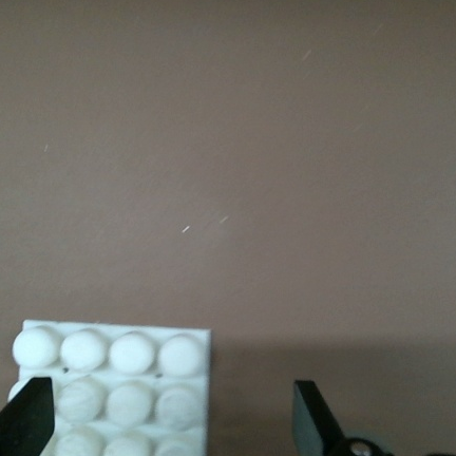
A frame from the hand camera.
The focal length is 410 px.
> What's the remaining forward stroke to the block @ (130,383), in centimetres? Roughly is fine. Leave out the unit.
9
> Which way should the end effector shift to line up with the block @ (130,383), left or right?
left
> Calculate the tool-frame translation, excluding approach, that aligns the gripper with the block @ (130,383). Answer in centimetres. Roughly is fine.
left 3, then down 4
